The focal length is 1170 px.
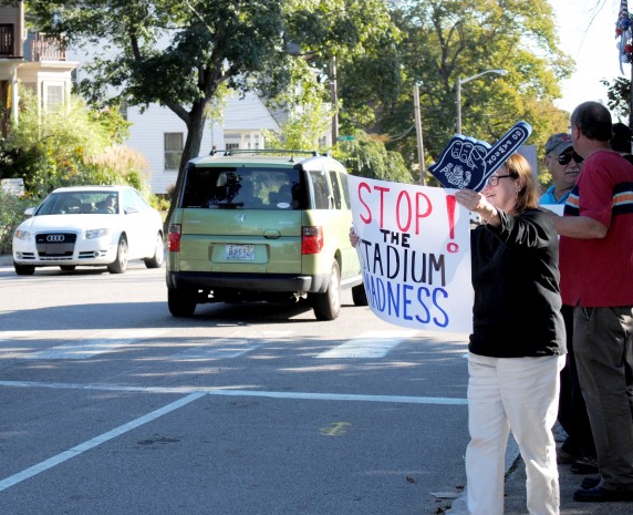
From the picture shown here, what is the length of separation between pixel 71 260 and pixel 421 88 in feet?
169

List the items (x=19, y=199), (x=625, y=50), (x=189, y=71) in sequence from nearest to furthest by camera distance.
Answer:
(x=625, y=50) < (x=19, y=199) < (x=189, y=71)

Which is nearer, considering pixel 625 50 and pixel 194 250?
pixel 625 50

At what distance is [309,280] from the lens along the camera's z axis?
554 inches

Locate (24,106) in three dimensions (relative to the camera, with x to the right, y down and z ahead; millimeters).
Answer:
(-10518, -5429, 42325)

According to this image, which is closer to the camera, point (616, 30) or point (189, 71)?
point (616, 30)

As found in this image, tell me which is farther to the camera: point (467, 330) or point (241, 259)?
point (241, 259)

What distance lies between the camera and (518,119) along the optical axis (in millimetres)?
68618

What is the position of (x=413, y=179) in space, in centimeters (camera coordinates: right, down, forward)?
(594, -475, 7200)

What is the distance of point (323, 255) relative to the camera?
14.3 m

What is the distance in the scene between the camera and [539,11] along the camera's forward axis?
2773 inches

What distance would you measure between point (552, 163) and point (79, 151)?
111ft

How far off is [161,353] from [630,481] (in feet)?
22.5

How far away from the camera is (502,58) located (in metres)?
71.8

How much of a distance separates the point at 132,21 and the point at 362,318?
23.1 metres

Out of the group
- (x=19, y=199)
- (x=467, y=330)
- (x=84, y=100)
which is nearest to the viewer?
(x=467, y=330)

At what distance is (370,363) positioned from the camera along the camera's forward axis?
11.3 metres

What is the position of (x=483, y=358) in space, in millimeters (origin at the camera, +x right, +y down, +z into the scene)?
(702, 425, 4944)

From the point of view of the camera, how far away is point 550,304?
16.2 ft

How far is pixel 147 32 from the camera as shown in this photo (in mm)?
36633

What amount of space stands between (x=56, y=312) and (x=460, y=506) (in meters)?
10.4

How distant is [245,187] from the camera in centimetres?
1427

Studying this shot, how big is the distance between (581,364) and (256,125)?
5835cm
